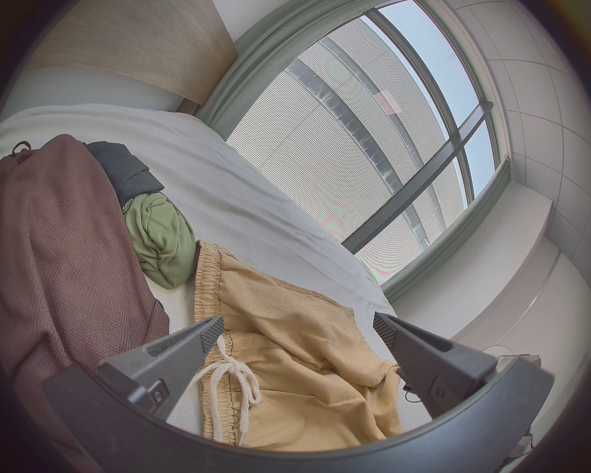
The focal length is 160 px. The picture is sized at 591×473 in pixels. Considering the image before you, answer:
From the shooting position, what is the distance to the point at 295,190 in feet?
3.872

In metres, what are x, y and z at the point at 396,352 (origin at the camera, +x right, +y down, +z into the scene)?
(0.052, 0.059, 0.062)

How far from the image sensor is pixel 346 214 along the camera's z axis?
1330mm

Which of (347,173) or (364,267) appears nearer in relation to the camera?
(347,173)

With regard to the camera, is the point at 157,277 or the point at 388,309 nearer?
the point at 157,277

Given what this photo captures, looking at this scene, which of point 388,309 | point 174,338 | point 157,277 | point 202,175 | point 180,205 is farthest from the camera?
point 388,309

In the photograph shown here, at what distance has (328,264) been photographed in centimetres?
65.2

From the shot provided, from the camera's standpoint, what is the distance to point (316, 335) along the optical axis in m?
0.202

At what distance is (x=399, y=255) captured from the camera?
1474 mm

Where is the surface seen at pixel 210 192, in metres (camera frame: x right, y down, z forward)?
(-0.200, -0.109, 0.341)

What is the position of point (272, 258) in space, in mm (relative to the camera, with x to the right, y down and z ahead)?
(-54, 47, 365)

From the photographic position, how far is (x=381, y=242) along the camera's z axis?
4.567ft

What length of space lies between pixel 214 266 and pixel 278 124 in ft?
3.543

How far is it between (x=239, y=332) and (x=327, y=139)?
119.0 centimetres

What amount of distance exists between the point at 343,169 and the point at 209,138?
91.7 cm

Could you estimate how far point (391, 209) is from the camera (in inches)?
47.35

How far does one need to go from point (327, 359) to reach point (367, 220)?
1.356 metres

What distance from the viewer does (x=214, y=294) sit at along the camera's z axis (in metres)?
0.160

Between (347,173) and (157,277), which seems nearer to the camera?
(157,277)

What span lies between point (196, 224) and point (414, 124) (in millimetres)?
1563

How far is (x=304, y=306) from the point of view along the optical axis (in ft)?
0.694

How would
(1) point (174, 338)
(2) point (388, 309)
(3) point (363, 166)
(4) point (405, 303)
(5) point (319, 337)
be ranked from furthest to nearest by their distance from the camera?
(4) point (405, 303)
(3) point (363, 166)
(2) point (388, 309)
(5) point (319, 337)
(1) point (174, 338)

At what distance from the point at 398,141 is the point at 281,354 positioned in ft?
4.821
